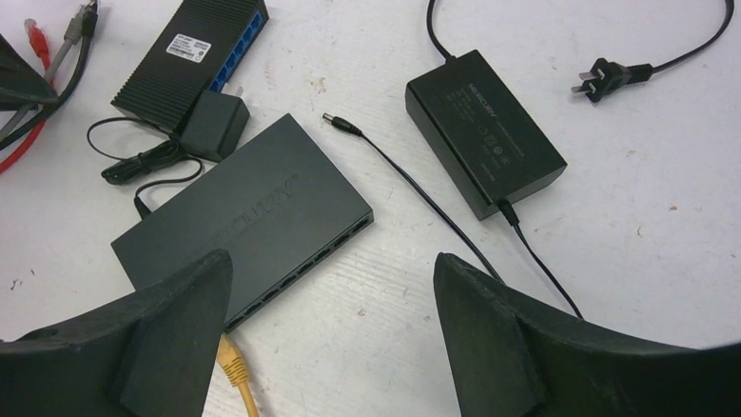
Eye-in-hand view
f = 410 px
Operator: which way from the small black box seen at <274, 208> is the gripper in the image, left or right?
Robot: right
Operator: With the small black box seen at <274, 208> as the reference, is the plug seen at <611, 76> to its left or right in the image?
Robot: right
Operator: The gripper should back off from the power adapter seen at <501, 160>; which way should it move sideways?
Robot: left
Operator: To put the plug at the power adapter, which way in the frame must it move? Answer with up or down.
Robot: down
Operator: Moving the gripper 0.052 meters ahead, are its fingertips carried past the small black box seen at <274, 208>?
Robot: no
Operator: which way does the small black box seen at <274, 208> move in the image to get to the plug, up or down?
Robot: up
